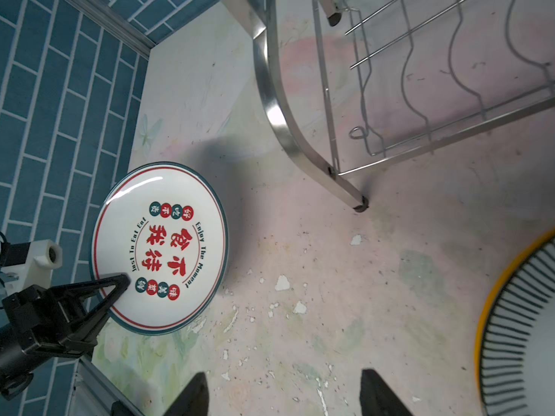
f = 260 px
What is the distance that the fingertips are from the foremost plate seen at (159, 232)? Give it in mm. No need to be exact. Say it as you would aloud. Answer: two hundred eighty-eight millimetres
